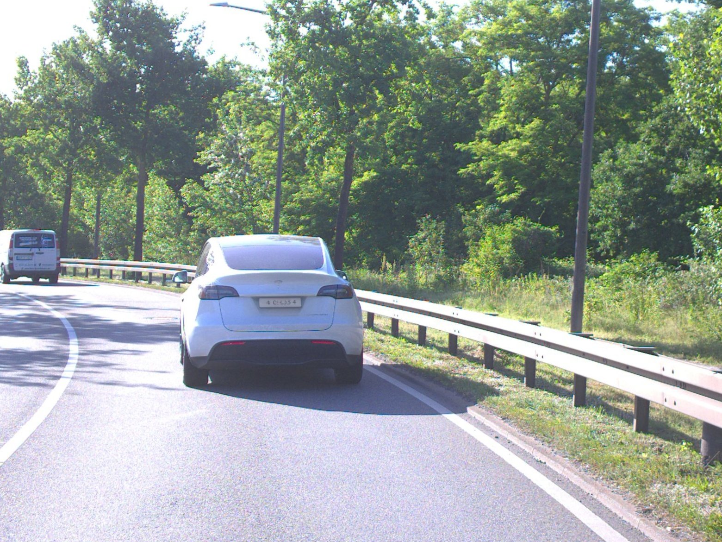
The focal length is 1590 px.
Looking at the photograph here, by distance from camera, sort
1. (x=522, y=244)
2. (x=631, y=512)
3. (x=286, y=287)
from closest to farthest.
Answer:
(x=631, y=512), (x=286, y=287), (x=522, y=244)

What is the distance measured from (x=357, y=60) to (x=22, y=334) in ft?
31.3

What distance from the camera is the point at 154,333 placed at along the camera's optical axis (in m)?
26.0

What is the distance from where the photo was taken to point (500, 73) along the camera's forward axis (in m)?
58.6

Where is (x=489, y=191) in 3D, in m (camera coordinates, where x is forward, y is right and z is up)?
(62.05, 5.03, 3.11)

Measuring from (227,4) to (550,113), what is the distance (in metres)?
13.0

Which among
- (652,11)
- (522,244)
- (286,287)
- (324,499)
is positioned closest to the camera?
(324,499)

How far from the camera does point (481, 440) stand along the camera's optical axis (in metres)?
12.2

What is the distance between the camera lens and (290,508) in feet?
29.7

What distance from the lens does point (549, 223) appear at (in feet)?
163

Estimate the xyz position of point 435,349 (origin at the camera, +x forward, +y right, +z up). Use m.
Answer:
(20.76, 0.98, -1.02)

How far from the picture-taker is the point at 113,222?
7346 cm

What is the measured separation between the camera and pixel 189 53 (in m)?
52.9

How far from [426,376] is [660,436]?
228 inches

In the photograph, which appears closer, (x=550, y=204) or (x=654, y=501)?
(x=654, y=501)

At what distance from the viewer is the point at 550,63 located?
180 ft

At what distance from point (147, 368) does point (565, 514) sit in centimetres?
1107

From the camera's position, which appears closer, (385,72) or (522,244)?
(385,72)

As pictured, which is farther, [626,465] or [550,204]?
[550,204]

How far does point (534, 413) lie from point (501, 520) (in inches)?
174

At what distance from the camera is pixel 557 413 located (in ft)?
43.6

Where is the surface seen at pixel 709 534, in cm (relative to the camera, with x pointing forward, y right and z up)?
(787, 173, -130)

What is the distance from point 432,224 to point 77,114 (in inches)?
593
